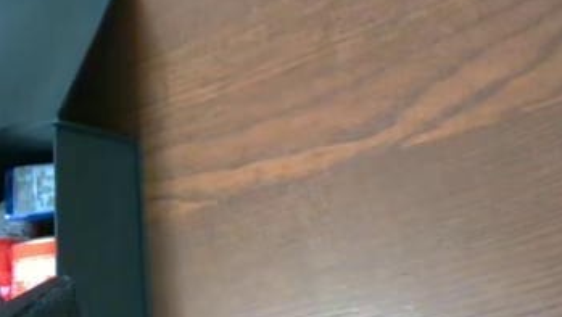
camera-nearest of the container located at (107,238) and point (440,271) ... point (440,271)
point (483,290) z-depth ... 29.9 centimetres
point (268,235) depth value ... 36.3 centimetres
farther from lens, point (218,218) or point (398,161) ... point (218,218)
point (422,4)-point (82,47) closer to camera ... point (422,4)
